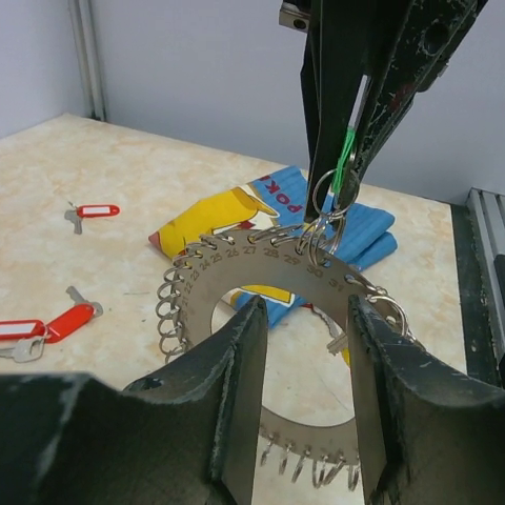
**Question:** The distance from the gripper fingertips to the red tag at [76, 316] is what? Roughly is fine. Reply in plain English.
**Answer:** The red tag at [76, 316] is located 30 cm from the end effector's fingertips.

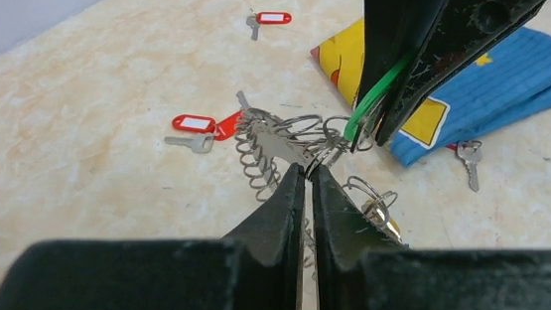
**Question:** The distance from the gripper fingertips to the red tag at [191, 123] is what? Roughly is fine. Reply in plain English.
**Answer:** The red tag at [191, 123] is located 29 cm from the end effector's fingertips.

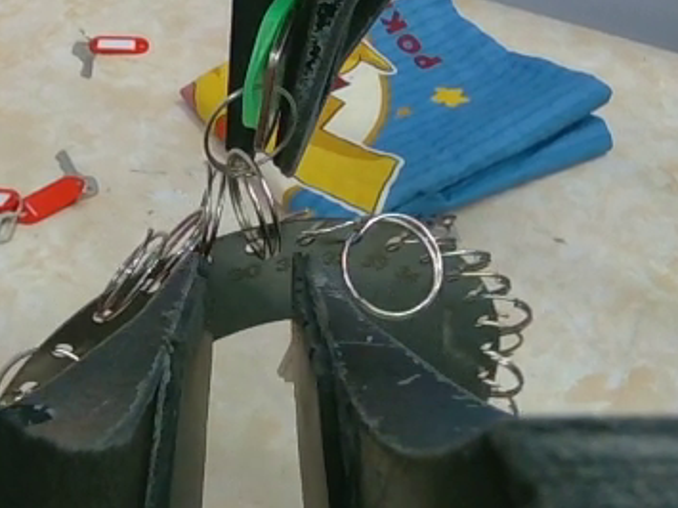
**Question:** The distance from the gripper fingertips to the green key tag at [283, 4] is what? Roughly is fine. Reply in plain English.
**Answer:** The green key tag at [283, 4] is located 5 cm from the end effector's fingertips.

